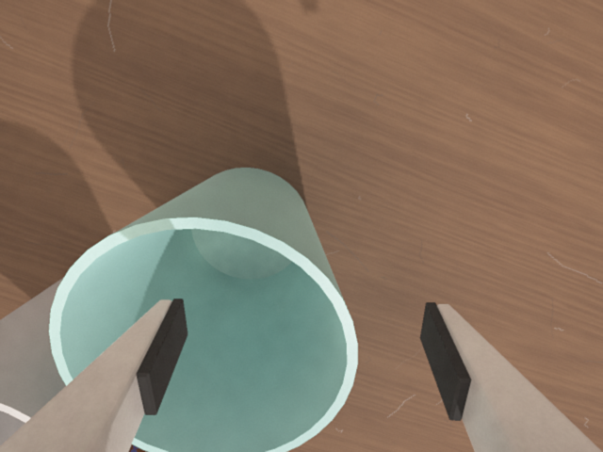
Input: Quick one: the point at column 154, row 56 nearer the lens than the point at column 226, row 428?
Output: no
Input: Compute the norm of the vector from the point at column 154, row 56 to the cup near column 237, row 310. Use a full sentence.
Output: Between the point at column 154, row 56 and the cup near column 237, row 310, the distance is 12.0 cm.
Input: Please verify whether the lens is less than 40 cm from the cup near column 237, row 310.
Output: yes
Input: From the camera, how far is the point at column 19, row 175? Use a full sentence.
Output: Along the camera's viewing axis, the point at column 19, row 175 is 20.1 cm out.
Input: What's the z-distance of the point at column 251, row 449 from the camera? Use a full sentence.
Output: The point at column 251, row 449 appears at a camera distance of 13.8 cm.
Input: Estimate depth: the point at column 68, row 25. Use a full sentence.
Output: The point at column 68, row 25 sits 17.5 cm from the camera.
Input: From where this photo was taken, how far away is the point at column 591, row 282? Use a full sentence.
Output: In camera coordinates, the point at column 591, row 282 has a depth of 22.0 cm.
Input: Depth to the point at column 283, row 163, please. Use a full sentence.
Output: The z-distance from the camera to the point at column 283, row 163 is 19.7 cm.
